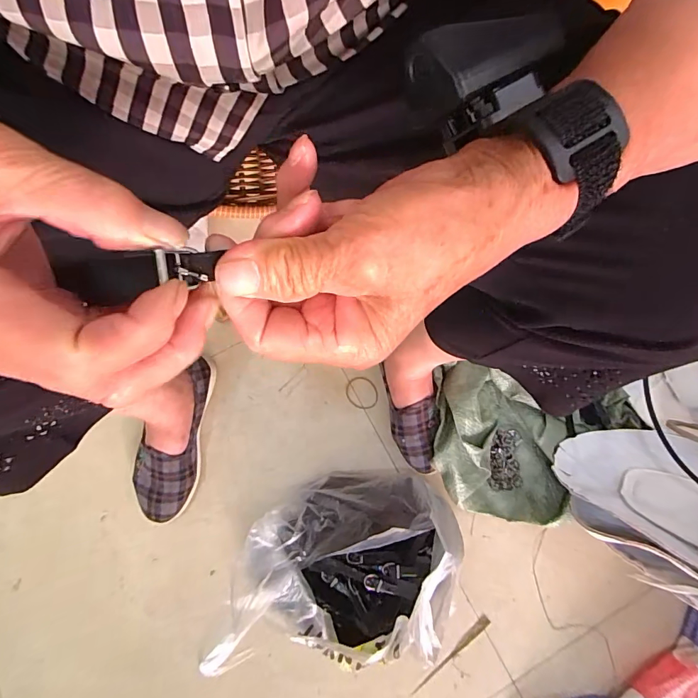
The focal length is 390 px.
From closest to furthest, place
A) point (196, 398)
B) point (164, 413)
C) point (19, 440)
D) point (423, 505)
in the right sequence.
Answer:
point (19, 440), point (423, 505), point (164, 413), point (196, 398)

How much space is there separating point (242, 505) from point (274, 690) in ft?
0.799

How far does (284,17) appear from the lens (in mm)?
139

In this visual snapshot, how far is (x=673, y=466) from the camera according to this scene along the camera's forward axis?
1.689ft

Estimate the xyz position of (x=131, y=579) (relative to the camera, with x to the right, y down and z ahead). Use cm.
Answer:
(-30.5, 32.3, 55.3)

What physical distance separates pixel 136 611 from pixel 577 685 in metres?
0.610

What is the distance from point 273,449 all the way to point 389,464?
0.579 feet

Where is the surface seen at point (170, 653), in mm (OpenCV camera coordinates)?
(-239, 409, 530)

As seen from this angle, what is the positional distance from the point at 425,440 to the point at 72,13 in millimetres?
526

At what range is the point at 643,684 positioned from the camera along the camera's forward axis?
51.4cm

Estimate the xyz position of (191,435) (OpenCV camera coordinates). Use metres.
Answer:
(-0.216, 0.119, 0.542)

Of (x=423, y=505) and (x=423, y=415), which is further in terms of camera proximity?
(x=423, y=415)

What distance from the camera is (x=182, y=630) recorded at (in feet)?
1.763

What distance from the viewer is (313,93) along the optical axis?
11.46 inches

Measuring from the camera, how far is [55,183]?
11.9 centimetres

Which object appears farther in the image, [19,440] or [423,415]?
[423,415]

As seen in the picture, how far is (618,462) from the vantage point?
1.789ft

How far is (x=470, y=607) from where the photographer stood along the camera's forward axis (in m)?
0.556

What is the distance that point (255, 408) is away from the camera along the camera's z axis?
0.600 metres

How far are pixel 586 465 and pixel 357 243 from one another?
0.579 metres

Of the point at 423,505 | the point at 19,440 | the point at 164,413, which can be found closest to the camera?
the point at 19,440

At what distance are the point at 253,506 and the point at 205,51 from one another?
0.552 meters
